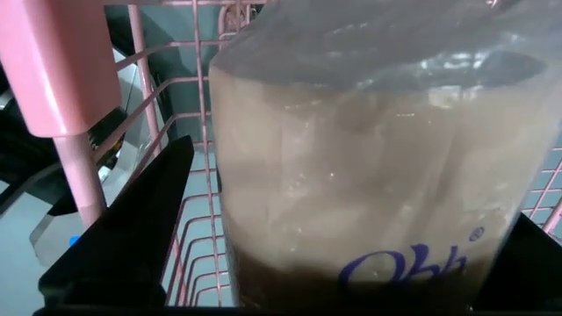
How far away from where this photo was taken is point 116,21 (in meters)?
0.617

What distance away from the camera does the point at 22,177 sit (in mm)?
589

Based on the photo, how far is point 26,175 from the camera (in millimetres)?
593

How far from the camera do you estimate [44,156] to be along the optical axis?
60.3cm

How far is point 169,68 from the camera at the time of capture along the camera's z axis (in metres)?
0.689

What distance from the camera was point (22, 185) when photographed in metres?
0.582

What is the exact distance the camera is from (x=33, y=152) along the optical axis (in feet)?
1.950
